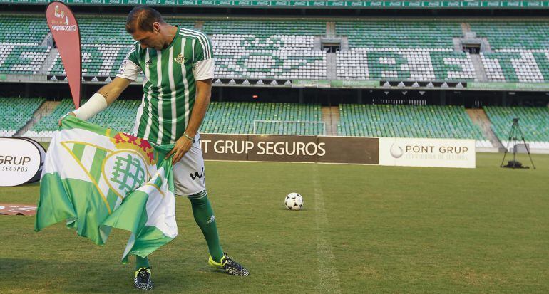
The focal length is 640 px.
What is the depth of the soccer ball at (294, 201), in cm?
1043.0
